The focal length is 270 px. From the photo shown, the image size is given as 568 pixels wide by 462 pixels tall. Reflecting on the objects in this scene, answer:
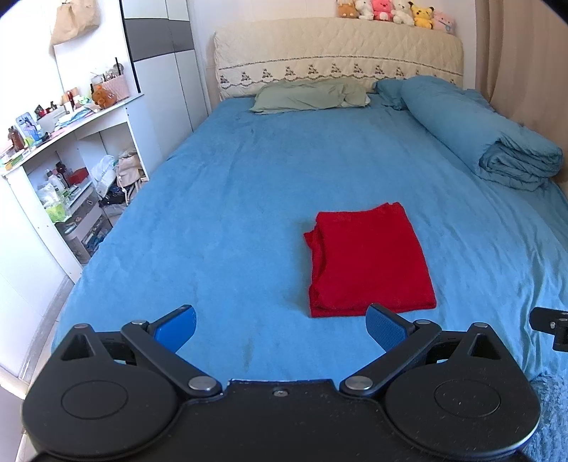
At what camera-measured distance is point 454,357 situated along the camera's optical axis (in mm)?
65

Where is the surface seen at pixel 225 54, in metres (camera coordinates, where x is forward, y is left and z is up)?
(1.431, 0.381, 1.323)

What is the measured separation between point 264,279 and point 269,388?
17.13 inches

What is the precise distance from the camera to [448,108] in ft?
2.580

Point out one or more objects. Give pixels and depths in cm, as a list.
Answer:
- white shelf [67,128]: 76.2 cm
- headboard [337,53]: 135.6 cm

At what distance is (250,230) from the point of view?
23.84 inches

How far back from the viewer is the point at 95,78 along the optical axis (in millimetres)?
793

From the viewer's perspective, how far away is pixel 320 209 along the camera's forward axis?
0.637 metres

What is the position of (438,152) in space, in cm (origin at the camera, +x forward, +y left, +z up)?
(82.2, -59.4, 35.5)

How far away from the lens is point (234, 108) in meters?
1.410

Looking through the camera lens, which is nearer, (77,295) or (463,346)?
(463,346)

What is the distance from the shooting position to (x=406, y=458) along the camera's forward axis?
0.115ft

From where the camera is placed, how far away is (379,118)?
3.717 feet

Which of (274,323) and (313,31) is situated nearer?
(274,323)

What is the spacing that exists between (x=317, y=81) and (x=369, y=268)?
4.585ft

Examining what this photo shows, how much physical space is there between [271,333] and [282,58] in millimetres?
1700

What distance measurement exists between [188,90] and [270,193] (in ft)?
4.229

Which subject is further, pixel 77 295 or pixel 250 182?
pixel 250 182
